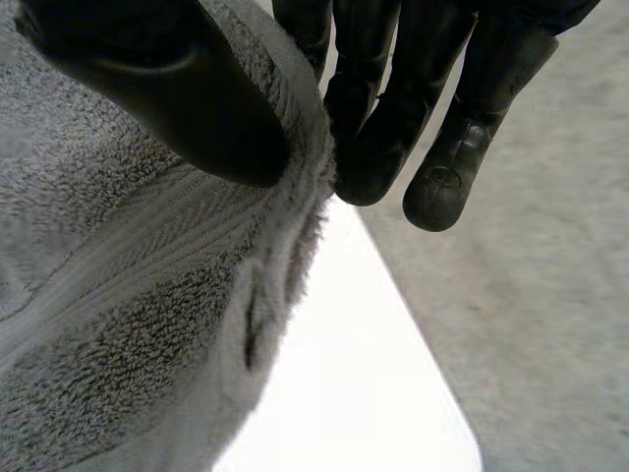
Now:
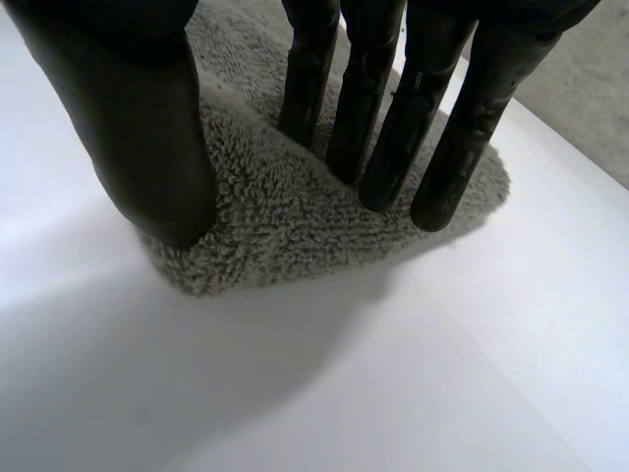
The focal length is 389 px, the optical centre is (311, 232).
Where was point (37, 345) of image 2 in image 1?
out of view
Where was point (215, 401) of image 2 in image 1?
out of view
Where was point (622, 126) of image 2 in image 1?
[391, 213]
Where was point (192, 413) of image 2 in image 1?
out of view
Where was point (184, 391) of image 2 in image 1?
out of view
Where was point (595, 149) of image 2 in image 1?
[372, 224]
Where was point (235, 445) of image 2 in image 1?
out of view
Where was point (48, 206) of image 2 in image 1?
out of view
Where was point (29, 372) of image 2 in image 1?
out of view
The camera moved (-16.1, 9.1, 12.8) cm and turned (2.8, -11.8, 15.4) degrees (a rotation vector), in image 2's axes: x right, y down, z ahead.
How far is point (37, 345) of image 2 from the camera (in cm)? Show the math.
Same point in image 1: out of view, so can't triangulate
Depth ~ 16.1 cm
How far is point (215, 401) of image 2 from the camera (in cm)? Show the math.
Same point in image 1: out of view, so can't triangulate
Depth ~ 17.2 cm
